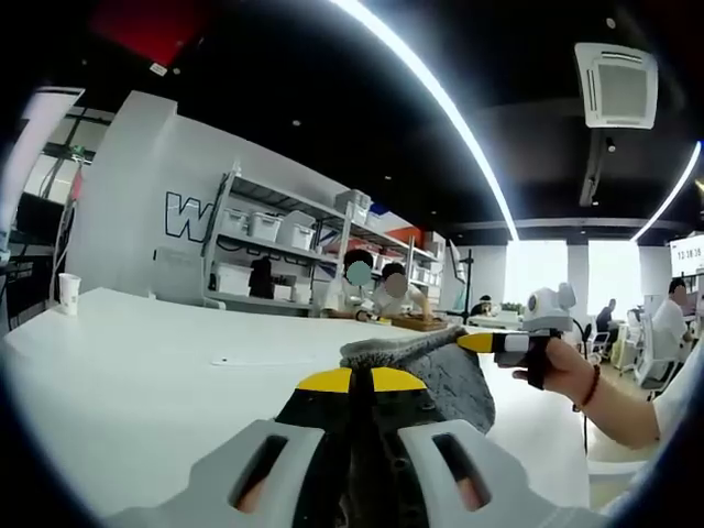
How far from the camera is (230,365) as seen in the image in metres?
0.32

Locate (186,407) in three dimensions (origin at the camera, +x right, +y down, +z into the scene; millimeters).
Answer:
(-182, 153, 164)

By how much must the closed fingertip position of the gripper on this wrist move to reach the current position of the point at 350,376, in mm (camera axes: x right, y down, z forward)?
(0, 0, -27)

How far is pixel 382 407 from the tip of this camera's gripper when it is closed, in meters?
0.05

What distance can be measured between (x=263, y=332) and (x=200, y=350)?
248mm

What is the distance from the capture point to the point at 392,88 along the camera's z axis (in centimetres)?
180.1

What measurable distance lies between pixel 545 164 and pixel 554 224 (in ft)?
6.83

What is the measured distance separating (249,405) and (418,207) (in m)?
4.30

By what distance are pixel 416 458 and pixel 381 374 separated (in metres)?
0.05

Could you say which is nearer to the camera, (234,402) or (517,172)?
(234,402)

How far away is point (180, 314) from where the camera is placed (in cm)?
50.2

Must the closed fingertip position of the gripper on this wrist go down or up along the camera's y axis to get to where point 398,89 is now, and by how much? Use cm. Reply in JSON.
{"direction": "up", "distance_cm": 178.9}

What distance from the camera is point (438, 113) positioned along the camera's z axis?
6.644ft

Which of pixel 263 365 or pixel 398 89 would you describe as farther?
pixel 398 89

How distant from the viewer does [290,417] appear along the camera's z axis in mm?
63

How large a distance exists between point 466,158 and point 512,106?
1.10 m

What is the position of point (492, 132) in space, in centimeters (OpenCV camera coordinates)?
(161.4, -157.3, 208.7)

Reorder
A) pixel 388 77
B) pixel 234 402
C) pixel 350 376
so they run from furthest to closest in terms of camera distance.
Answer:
pixel 388 77 → pixel 234 402 → pixel 350 376

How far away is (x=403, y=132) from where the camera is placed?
7.985 ft

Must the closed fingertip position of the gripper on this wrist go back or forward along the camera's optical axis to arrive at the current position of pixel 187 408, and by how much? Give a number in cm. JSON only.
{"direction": "forward", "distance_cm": 4.0}

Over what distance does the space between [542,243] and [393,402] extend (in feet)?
18.91

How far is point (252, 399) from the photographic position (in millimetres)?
237

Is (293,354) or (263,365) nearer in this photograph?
(263,365)

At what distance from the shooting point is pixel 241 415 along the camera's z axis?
195 mm

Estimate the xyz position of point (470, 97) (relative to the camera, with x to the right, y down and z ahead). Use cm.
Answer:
(116.0, -170.7, 170.0)

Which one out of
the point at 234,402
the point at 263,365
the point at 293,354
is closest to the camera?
the point at 234,402

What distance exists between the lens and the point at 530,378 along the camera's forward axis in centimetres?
21.8
